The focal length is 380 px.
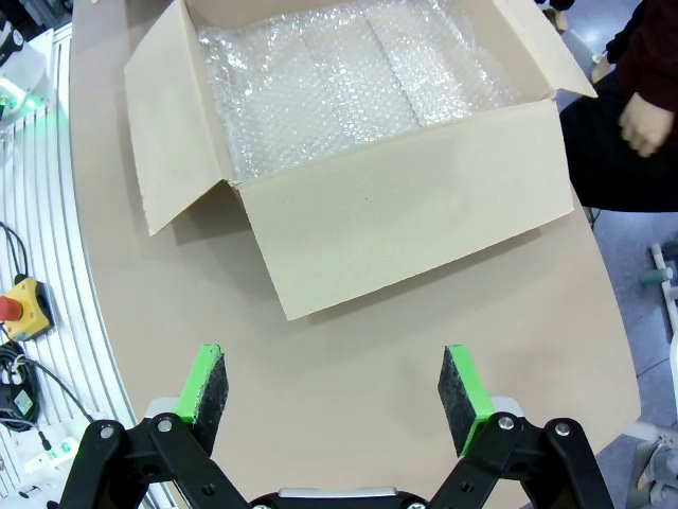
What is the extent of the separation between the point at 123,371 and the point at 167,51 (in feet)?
1.161

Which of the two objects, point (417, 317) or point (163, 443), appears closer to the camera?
point (163, 443)

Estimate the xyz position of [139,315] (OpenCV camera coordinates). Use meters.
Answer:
(-0.221, 0.059, 0.379)

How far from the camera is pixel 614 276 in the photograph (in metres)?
1.290

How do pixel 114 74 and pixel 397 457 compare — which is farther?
pixel 114 74

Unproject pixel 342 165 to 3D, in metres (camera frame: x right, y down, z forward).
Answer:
(0.003, -0.082, 0.321)

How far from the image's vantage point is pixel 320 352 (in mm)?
386

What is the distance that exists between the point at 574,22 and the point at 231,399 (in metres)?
2.393

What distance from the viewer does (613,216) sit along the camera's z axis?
1.336 m

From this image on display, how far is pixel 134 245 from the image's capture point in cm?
39.2

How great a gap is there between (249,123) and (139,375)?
31.2 cm

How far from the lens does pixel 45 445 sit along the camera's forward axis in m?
0.419

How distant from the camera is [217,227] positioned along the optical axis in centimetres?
40.1

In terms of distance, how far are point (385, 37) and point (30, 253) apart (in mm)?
675

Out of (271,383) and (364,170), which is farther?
(271,383)

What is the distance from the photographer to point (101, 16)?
44.4cm

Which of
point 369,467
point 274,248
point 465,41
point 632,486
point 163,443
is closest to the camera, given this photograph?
point 163,443

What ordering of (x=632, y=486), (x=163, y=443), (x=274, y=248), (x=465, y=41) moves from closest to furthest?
(x=163, y=443) < (x=274, y=248) < (x=465, y=41) < (x=632, y=486)

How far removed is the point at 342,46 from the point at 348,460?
0.502 meters

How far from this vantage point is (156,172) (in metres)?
0.343

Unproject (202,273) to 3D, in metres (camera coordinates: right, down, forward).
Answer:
(-0.147, 0.012, 0.392)

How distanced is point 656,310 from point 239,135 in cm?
179.3

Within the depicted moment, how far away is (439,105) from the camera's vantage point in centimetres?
43.2
